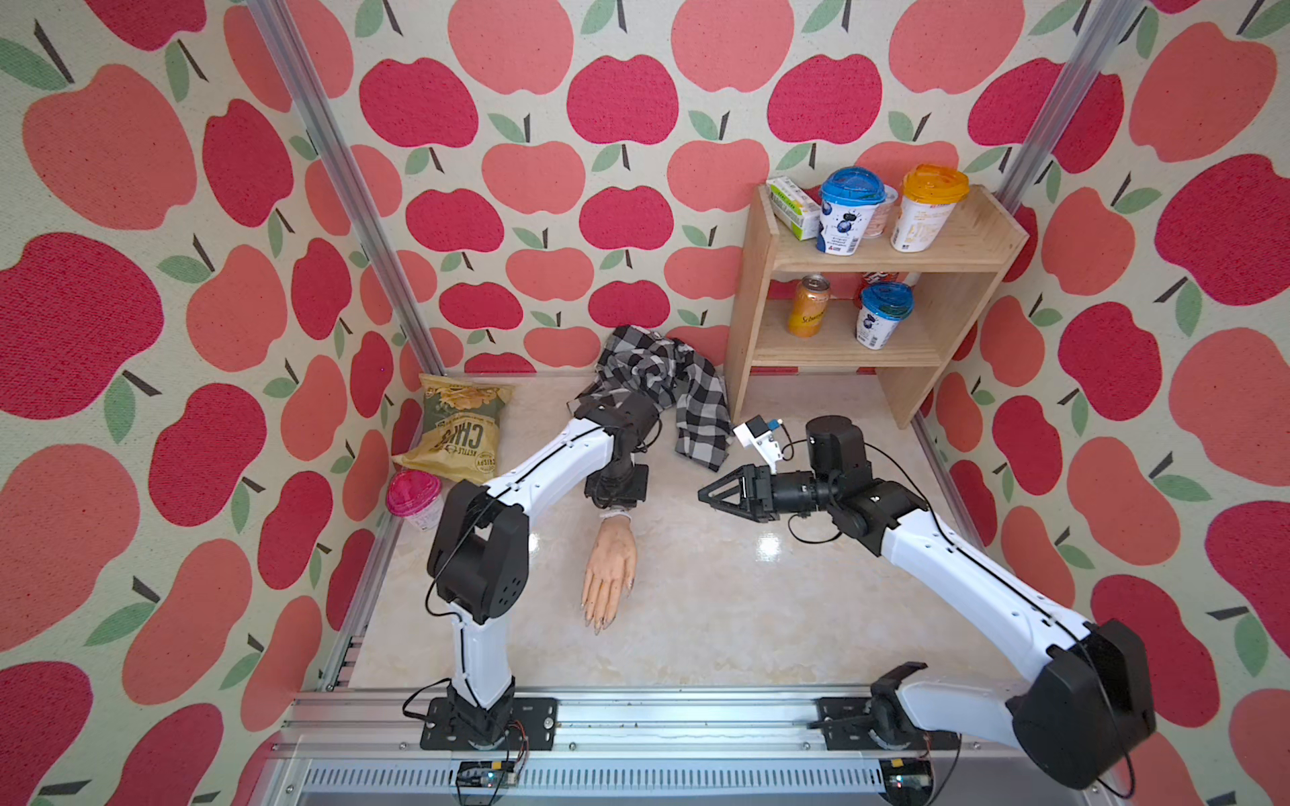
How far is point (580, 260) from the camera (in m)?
1.037
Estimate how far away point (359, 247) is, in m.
0.959
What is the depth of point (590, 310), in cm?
113.0
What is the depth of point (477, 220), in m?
0.964
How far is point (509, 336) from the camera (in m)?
1.188
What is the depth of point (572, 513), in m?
0.995
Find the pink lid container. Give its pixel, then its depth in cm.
(408, 491), 90.7 cm
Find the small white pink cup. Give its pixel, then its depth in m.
(877, 230), 0.840 m
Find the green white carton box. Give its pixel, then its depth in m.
(795, 209), 0.834 m
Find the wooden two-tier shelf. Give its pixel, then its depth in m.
(792, 304), 0.966 m
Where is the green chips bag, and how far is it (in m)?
(459, 437), 1.016 m
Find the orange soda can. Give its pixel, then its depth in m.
(810, 301), 0.931 m
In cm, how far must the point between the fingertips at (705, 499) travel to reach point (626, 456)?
13.7
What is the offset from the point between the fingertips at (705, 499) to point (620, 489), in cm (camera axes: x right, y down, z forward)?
-12.9, -0.7, 6.0
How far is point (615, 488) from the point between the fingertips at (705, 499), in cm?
14.7
